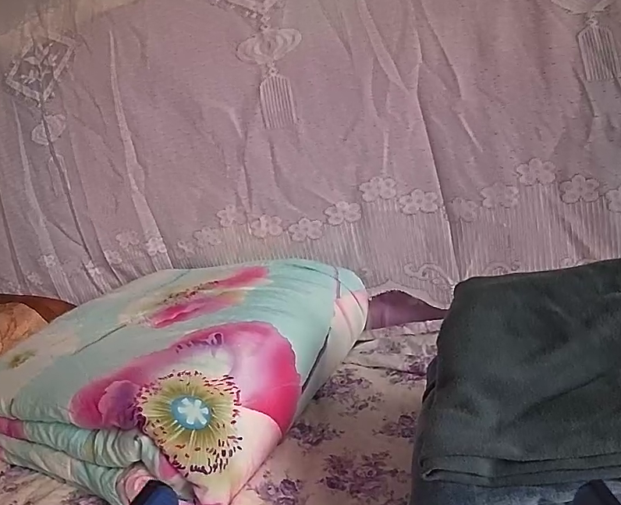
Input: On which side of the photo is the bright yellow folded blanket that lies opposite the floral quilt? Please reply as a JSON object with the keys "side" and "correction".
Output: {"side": "right", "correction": "The folded blanket is dark grey-green, not bright yellow."}
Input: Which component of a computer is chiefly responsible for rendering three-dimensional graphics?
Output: The graphics processing unit
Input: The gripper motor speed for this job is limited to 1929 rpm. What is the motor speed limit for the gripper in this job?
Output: 1929 rpm
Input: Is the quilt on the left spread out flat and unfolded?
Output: No, it is folded.
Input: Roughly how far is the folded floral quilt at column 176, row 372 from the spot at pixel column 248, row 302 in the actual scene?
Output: 17 cm.
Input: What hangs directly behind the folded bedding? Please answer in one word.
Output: Curtain
